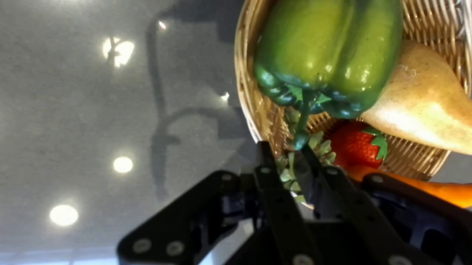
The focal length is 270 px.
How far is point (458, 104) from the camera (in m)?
0.176
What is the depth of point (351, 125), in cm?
23.4
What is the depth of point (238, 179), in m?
0.121
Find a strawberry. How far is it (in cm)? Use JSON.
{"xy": [354, 145], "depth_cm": 22.5}
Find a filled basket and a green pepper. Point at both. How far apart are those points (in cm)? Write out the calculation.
Filled basket: pixel (241, 74), depth ~ 16.2 cm
Green pepper: pixel (328, 55), depth ~ 14.0 cm
Offset across the image ~ 4.5 cm
Depth offset = 16.2 - 14.0 = 2.2 cm
Distance = sqrt(offset across the image**2 + depth offset**2) = sqrt(4.5**2 + 2.2**2) = 5.0 cm
